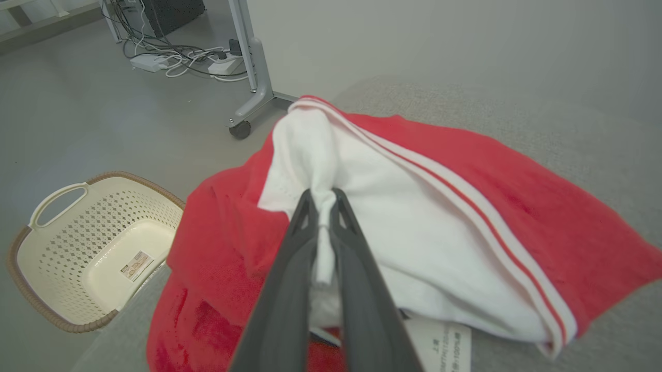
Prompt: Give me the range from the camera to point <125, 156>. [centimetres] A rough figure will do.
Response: Depth: 78 centimetres.

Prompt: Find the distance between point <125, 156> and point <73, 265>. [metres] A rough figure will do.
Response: Straight line: 0.41 metres.

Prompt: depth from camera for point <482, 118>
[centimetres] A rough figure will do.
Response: Maybe 23 centimetres.

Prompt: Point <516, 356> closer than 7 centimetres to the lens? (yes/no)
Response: No.

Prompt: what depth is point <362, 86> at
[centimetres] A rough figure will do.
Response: About 32 centimetres from the camera.

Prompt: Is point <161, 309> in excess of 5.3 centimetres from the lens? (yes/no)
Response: Yes.

